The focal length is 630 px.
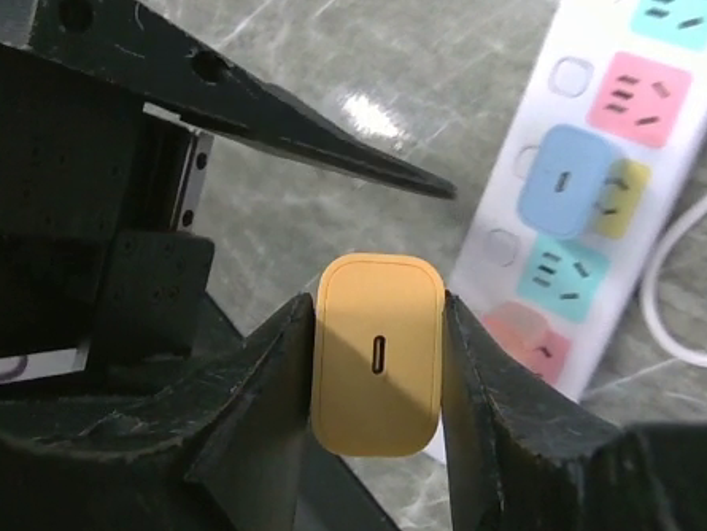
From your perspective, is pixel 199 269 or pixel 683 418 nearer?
pixel 199 269

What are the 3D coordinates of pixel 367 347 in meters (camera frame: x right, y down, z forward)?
(0.003, 0.017, 0.133)

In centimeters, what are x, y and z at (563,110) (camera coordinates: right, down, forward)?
(9.4, -6.9, 27.0)

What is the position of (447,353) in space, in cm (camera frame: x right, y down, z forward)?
(1.9, 1.7, 12.4)

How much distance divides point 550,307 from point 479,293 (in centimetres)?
3.5

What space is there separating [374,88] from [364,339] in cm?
24.7

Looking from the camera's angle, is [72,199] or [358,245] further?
[358,245]

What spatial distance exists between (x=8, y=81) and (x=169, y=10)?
1.059 feet

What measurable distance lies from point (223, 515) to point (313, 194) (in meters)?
0.31

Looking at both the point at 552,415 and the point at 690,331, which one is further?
the point at 690,331

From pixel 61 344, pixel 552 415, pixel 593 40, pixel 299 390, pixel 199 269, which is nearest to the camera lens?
pixel 552 415

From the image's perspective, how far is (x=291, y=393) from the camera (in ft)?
0.39

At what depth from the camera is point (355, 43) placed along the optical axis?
0.35m

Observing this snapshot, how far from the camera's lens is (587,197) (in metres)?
0.23

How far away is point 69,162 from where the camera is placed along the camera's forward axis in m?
0.16

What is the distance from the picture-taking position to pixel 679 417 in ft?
0.94

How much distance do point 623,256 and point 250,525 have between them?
22.2cm

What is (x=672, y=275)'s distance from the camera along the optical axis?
0.923 feet

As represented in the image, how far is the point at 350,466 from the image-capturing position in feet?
1.27

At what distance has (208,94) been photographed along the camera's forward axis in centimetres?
15.6

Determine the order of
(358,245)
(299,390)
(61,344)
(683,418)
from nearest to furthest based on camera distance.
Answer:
(299,390), (61,344), (683,418), (358,245)

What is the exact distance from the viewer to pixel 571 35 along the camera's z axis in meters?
0.27

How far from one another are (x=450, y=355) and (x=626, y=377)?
0.696 feet
